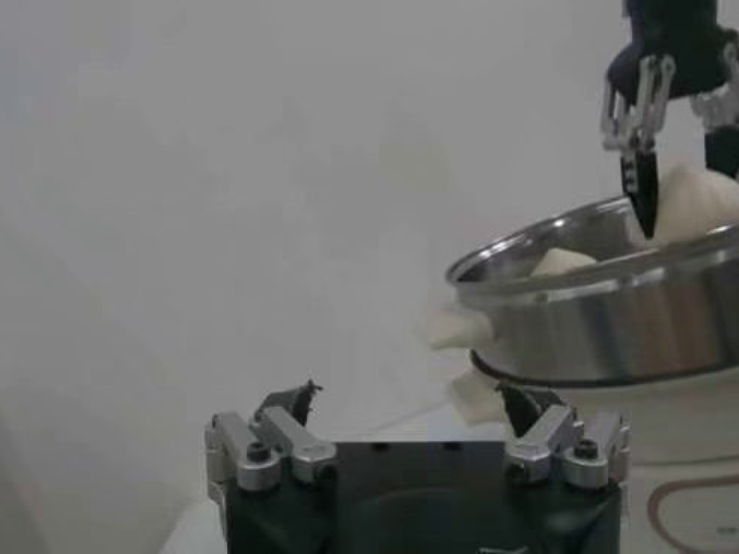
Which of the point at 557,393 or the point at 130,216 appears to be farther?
the point at 130,216

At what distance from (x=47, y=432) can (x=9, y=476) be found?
7.5 centimetres

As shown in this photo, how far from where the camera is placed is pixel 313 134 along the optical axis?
2.025 ft

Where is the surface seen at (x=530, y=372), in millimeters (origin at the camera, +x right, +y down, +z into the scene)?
(103, 61, 312)

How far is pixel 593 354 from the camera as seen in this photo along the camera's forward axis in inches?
10.88

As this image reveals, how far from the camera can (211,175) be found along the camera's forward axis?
611 mm

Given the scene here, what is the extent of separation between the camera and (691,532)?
0.854 ft

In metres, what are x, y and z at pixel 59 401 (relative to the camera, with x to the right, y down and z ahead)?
(-0.391, 0.156, 0.628)

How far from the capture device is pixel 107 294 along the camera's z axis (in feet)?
2.022

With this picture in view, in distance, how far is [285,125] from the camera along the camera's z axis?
613mm

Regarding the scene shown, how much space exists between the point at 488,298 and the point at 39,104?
1.875 ft

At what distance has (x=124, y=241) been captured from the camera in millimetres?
610

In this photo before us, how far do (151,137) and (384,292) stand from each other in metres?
0.342

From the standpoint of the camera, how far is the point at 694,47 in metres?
0.279

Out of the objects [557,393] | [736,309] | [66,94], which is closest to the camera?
[736,309]

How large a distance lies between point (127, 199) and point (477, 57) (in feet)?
1.544

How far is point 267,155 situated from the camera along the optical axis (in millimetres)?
615

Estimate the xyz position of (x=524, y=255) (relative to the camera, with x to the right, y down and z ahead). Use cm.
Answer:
(15.0, -2.1, 47.5)

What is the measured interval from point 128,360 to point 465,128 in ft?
1.709

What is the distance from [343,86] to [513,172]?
0.246m

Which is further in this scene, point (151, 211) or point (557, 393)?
point (151, 211)

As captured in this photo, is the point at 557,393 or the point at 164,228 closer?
the point at 557,393

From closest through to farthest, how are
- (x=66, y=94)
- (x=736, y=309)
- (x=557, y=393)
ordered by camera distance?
(x=736, y=309) < (x=557, y=393) < (x=66, y=94)
